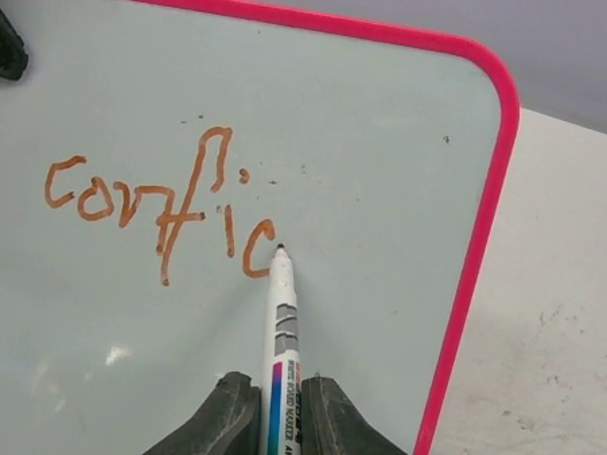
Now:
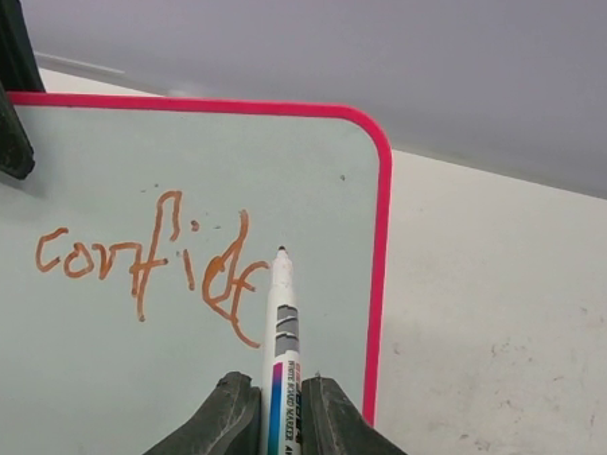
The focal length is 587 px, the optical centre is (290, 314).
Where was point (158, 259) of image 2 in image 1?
[193, 212]
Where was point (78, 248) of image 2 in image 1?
[97, 184]
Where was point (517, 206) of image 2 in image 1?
[575, 157]
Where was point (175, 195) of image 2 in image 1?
[224, 134]
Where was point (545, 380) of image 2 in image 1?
[597, 356]
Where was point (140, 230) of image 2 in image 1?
[174, 173]
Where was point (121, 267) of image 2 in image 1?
[147, 215]
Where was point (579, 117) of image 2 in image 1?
out of view
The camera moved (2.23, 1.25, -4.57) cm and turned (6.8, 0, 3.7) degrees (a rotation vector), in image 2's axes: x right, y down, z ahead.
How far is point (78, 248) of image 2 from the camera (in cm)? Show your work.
Same point in image 1: (97, 184)
Lens distortion: small
With the camera's turn undone = (97, 184) rotated by (-6.8, 0, -3.7) degrees = (95, 268)
Disparity in y = 268 - 248 = 20 px
Pixels from centre = 268 - 314 = -46 px
Depth = (focal length * move down - pixels from centre * move ahead) / disparity = (587 * 1.25 - (-46) * (-4.57)) / 20 = (733.75 - 210.22) / 20 = 523.53 / 20 = 26.2 cm
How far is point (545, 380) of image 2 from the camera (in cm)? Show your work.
Same point in image 1: (597, 356)
Lens distortion: small
With the camera's turn undone = (597, 356) rotated by (-6.8, 0, -3.7) degrees = (606, 407)
Disparity in x = 606 - 545 = 61 px
Pixels from centre = 606 - 290 = 316 px
Depth = (focal length * move right - pixels from centre * move ahead) / disparity = (587 * 2.23 - 316 * (-4.57)) / 61 = (1309.01 - (-1444.12)) / 61 = 2753.13 / 61 = 45.1 cm
